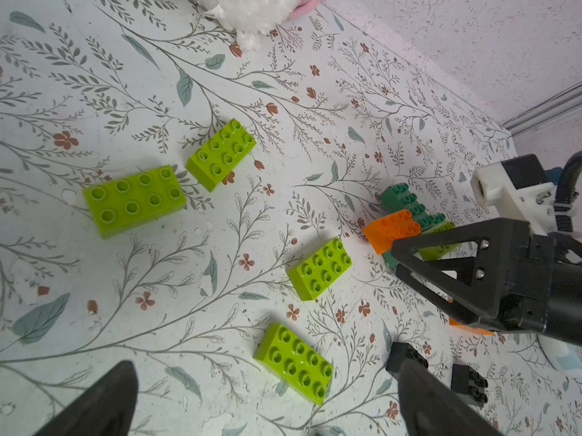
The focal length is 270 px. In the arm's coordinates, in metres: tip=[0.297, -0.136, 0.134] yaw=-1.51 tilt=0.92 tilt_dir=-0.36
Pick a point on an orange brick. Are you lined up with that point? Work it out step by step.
Orange brick: at (396, 226)
Going straight down, the gripper lands at: (190, 347)
Offset right in the picture ≈ 0.202 m
Offset up in the picture ≈ 0.109 m
Picture right, in the arm's axes = (cos(yaw), sin(yaw)) = (cos(-1.51), sin(-1.51)) = (0.061, -0.998)
Picture up, in the arm's axes = (-sin(yaw), cos(yaw)) = (0.998, 0.061)
Move = offset right × picture right + offset up × picture up = 0.202 × (0.061, -0.998) + 0.109 × (0.998, 0.061) = (0.121, -0.195) m
Goal = tip + move = (0.297, -0.136) + (0.121, -0.195) = (0.418, -0.331) m
Length of the move = √(0.121² + (-0.195)²) = 0.229 m
Lined up (within 0.02 m)? 0.229 ≥ 0.02, so no
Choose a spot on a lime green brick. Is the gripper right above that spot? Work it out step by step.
Lime green brick: at (286, 356)
Going straight down, the gripper lands at: (190, 347)
Offset right in the picture ≈ 0.073 m
Offset up in the picture ≈ -0.007 m
Picture right, in the arm's axes = (cos(yaw), sin(yaw)) = (cos(-1.51), sin(-1.51)) = (0.061, -0.998)
Picture up, in the arm's axes = (-sin(yaw), cos(yaw)) = (0.998, 0.061)
Move = offset right × picture right + offset up × picture up = 0.073 × (0.061, -0.998) + (-0.007) × (0.998, 0.061) = (-0.003, -0.073) m
Goal = tip + move = (0.297, -0.136) + (-0.003, -0.073) = (0.294, -0.209) m
Length of the move = √((-0.003)² + (-0.073)²) = 0.073 m
Lined up (within 0.02 m)? 0.073 ≥ 0.02, so no
